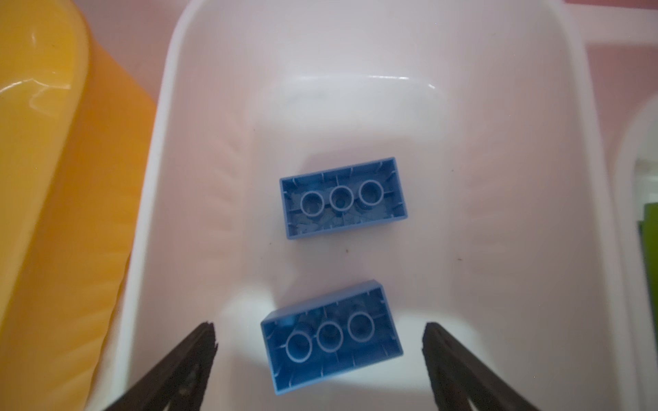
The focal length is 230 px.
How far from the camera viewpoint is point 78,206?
4.18 inches

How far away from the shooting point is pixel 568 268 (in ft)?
0.271

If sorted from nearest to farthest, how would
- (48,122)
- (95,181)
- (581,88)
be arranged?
(581,88), (95,181), (48,122)

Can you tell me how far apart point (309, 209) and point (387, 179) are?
4.5cm

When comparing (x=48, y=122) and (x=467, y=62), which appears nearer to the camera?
(x=467, y=62)

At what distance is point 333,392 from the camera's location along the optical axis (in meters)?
0.129

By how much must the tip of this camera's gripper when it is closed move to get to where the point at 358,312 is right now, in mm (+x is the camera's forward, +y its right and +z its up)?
(18, 22, 1)

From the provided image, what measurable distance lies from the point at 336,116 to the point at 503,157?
0.095m

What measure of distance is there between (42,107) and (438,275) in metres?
0.298

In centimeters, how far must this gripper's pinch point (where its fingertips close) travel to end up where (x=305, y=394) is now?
6.1

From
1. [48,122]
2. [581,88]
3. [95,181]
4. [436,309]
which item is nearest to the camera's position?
[581,88]

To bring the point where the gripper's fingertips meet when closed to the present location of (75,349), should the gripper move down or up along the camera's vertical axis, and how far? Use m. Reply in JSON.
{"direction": "down", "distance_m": 0.020}

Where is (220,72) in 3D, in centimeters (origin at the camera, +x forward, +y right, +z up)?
(11.8, -4.9, 6.3)

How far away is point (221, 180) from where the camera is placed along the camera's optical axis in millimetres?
126

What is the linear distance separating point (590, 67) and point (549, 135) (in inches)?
0.92

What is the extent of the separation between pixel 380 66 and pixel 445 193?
0.085 meters

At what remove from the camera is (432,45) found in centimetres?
12.9

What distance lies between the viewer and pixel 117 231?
0.431ft

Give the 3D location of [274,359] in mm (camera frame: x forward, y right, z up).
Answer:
(113, -21, -72)

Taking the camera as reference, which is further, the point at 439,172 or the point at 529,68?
the point at 439,172

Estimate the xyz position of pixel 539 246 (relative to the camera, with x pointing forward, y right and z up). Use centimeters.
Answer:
(9.4, 9.1, -1.6)

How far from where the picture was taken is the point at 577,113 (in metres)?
0.082

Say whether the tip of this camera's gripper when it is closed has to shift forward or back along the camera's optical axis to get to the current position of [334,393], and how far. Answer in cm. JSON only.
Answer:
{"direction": "forward", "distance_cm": 3.4}

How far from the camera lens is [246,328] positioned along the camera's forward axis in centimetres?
13.6

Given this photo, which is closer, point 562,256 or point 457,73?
point 562,256

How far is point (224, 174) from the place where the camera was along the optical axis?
0.422ft

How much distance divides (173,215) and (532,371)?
15.8cm
